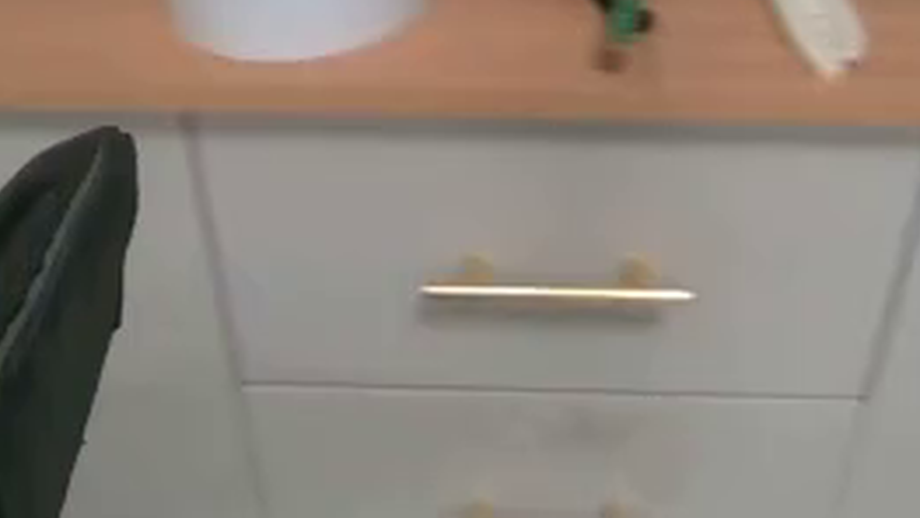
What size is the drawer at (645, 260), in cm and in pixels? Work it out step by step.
True size: about 36.1 cm
Opposite edges: (223, 250), (894, 266)
Apparent size = sqrt((894 - 223)^2 + (266 - 250)^2) = 671 px
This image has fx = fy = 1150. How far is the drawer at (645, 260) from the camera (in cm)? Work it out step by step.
Depth = focal length * true size / apparent size = 1150 * 36.1 / 671 = 61.9 cm
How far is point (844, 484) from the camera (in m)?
0.729
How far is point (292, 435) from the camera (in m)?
0.710
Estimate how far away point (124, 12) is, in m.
0.595
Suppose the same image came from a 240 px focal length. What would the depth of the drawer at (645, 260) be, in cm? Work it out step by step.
Depth = focal length * true size / apparent size = 240 * 36.1 / 671 = 12.9 cm
